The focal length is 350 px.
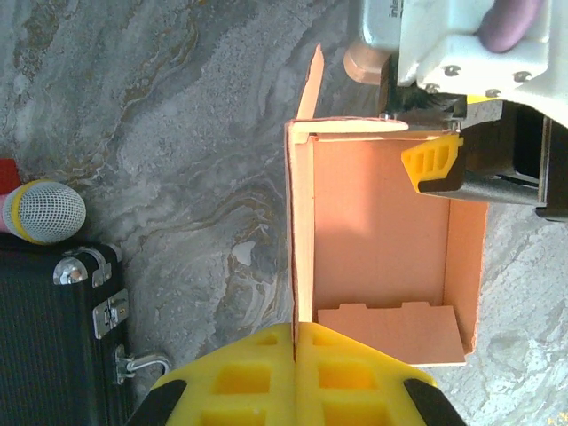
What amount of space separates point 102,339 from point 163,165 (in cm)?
14.6

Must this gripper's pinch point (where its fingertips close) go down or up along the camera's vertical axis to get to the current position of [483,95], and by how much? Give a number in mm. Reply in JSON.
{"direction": "up", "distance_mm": 67}

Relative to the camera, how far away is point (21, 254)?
0.842ft

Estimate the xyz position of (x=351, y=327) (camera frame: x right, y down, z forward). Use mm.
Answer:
(45, 81, 247)

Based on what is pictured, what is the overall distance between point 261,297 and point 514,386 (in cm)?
21.1

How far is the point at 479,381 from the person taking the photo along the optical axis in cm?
27.4

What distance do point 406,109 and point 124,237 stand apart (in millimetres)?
270

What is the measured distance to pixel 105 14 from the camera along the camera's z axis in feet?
0.870

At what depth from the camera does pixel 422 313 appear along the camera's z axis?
251 mm

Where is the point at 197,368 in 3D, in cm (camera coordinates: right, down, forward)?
(-1.8, 3.0, 6.8)

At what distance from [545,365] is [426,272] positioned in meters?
0.119

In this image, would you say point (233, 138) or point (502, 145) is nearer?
point (502, 145)

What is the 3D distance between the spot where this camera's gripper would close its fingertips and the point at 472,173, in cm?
10.0

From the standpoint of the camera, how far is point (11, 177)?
300mm

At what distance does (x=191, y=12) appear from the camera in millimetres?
254

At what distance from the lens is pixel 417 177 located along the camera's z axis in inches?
7.13

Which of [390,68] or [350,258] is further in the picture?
[350,258]

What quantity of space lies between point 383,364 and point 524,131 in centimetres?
10.2

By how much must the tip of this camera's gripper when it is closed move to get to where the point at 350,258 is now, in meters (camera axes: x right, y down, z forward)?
(0.045, -0.001, 0.166)

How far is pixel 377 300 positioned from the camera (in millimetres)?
263

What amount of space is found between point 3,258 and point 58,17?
7.53 inches

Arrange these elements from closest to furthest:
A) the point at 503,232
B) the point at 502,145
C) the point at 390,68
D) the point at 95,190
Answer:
the point at 390,68
the point at 502,145
the point at 503,232
the point at 95,190

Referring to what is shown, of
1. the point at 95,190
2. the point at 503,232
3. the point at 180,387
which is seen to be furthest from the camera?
the point at 95,190

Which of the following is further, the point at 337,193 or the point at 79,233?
the point at 79,233

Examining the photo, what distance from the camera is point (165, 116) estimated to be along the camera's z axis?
10.78 inches

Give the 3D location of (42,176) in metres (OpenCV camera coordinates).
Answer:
(-0.217, -0.033, 0.304)

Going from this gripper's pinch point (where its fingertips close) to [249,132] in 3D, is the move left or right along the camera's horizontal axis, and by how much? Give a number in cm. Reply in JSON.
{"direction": "left", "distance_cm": 3.1}
